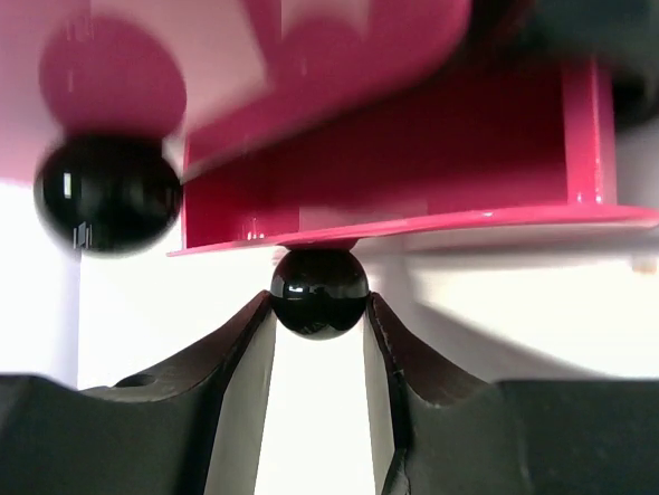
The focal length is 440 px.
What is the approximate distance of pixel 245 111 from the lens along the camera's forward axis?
8.6 cm

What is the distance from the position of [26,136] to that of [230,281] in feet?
0.542

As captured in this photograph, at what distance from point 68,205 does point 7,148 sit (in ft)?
0.111

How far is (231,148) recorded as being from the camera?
4.17 inches

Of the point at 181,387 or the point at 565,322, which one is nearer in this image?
the point at 181,387

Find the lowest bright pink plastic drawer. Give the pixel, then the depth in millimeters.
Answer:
(429, 149), 132 millimeters

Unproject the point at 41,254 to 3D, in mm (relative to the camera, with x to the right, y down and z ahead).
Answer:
(-433, 10, 662)

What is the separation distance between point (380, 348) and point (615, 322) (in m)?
0.057

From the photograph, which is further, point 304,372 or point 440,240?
point 304,372

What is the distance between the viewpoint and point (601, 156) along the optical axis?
0.220ft

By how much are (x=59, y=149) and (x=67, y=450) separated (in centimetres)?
7.2

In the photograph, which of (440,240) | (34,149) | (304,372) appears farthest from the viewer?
(304,372)

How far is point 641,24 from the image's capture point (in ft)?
0.200

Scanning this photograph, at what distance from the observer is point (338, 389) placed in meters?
0.179

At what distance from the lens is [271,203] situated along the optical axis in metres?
0.201

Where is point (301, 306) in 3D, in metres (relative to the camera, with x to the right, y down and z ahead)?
(-0.008, 0.016, 0.121)

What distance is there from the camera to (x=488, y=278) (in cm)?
12.8

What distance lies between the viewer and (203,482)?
2.77 inches
